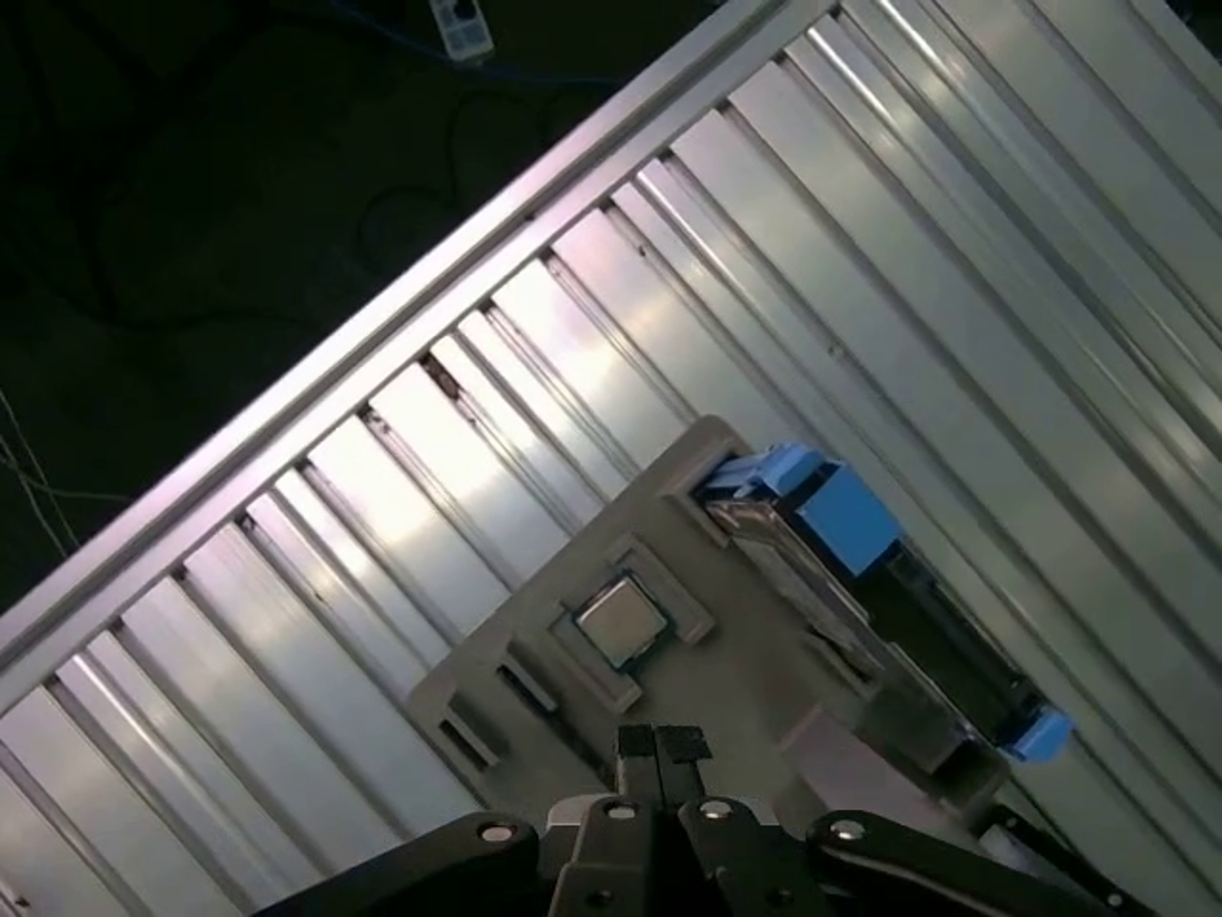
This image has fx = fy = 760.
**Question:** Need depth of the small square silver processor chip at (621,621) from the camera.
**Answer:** 13.9 in

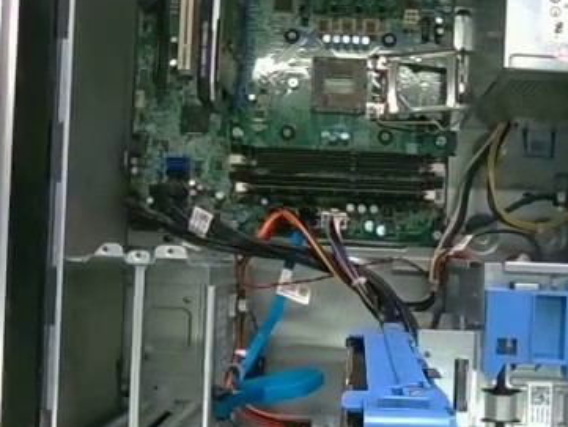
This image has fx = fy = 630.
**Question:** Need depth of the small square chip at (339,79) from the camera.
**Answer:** 18.8 in

